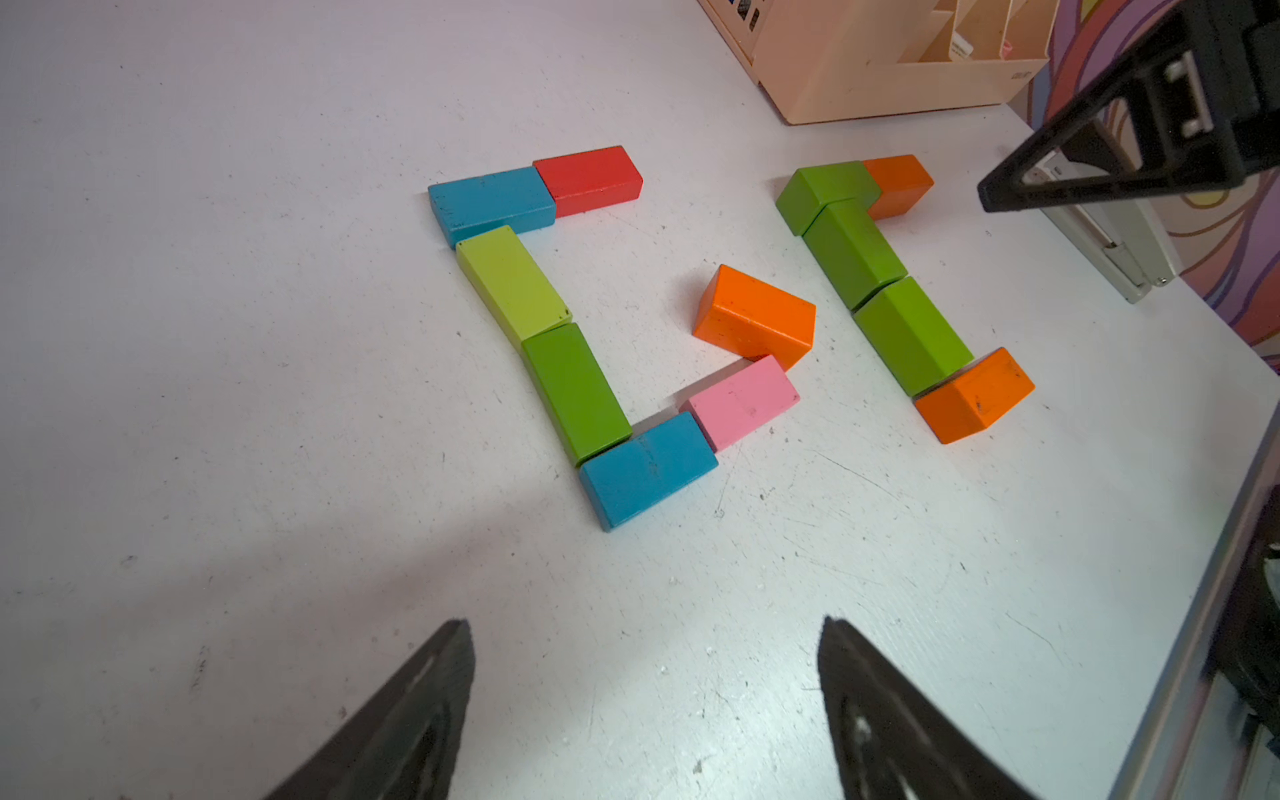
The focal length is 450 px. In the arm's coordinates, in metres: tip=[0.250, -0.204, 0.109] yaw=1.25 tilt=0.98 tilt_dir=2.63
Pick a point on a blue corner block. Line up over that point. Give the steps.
Blue corner block: pixel (637, 473)
Going straight down, the gripper lands at: (575, 647)
Offset right in the picture ≈ 0.021 m
Offset up in the picture ≈ 0.064 m
Picture right, in the arm's axes = (cos(yaw), sin(yaw)) = (cos(1.25), sin(1.25)) = (0.315, 0.949)
Picture up, in the arm's axes = (-sin(yaw), cos(yaw)) = (-0.949, 0.315)
Move = offset right × picture right + offset up × picture up = 0.021 × (0.315, 0.949) + 0.064 × (-0.949, 0.315) = (-0.054, 0.040) m
New position = tip + move = (0.250, -0.204) + (-0.054, 0.040) = (0.196, -0.164) m
Length of the move = √((-0.054)² + 0.040²) = 0.067 m
Lined up before the move (within 0.02 m)? 0.067 ≥ 0.02, so no
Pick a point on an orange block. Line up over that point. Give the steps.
Orange block: pixel (753, 321)
Going straight down, the gripper lands at: (575, 647)
Offset right in the picture ≈ 0.080 m
Offset up in the picture ≈ 0.141 m
Picture right, in the arm's axes = (cos(yaw), sin(yaw)) = (cos(1.25), sin(1.25)) = (0.315, 0.949)
Picture up, in the arm's axes = (-sin(yaw), cos(yaw)) = (-0.949, 0.315)
Move = offset right × picture right + offset up × picture up = 0.080 × (0.315, 0.949) + 0.141 × (-0.949, 0.315) = (-0.109, 0.120) m
New position = tip + move = (0.250, -0.204) + (-0.109, 0.120) = (0.141, -0.084) m
Length of the move = √((-0.109)² + 0.120²) = 0.162 m
Lined up before the move (within 0.02 m)? 0.162 ≥ 0.02, so no
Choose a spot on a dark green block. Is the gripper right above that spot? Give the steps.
Dark green block: pixel (593, 426)
Going straight down, the gripper lands at: (575, 647)
Offset right in the picture ≈ 0.000 m
Offset up in the picture ≈ 0.083 m
Picture right, in the arm's axes = (cos(yaw), sin(yaw)) = (cos(1.25), sin(1.25)) = (0.315, 0.949)
Picture up, in the arm's axes = (-sin(yaw), cos(yaw)) = (-0.949, 0.315)
Move = offset right × picture right + offset up × picture up = 0.000 × (0.315, 0.949) + 0.083 × (-0.949, 0.315) = (-0.079, 0.026) m
New position = tip + move = (0.250, -0.204) + (-0.079, 0.026) = (0.171, -0.178) m
Length of the move = √((-0.079)² + 0.026²) = 0.083 m
Lined up (within 0.02 m)? 0.083 ≥ 0.02, so no
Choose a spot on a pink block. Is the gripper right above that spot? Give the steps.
Pink block: pixel (753, 395)
Going straight down, the gripper lands at: (575, 647)
Offset right in the picture ≈ 0.082 m
Offset up in the picture ≈ 0.107 m
Picture right, in the arm's axes = (cos(yaw), sin(yaw)) = (cos(1.25), sin(1.25)) = (0.315, 0.949)
Picture up, in the arm's axes = (-sin(yaw), cos(yaw)) = (-0.949, 0.315)
Move = offset right × picture right + offset up × picture up = 0.082 × (0.315, 0.949) + 0.107 × (-0.949, 0.315) = (-0.076, 0.112) m
New position = tip + move = (0.250, -0.204) + (-0.076, 0.112) = (0.174, -0.092) m
Length of the move = √((-0.076)² + 0.112²) = 0.135 m
Lined up (within 0.02 m)? 0.135 ≥ 0.02, so no
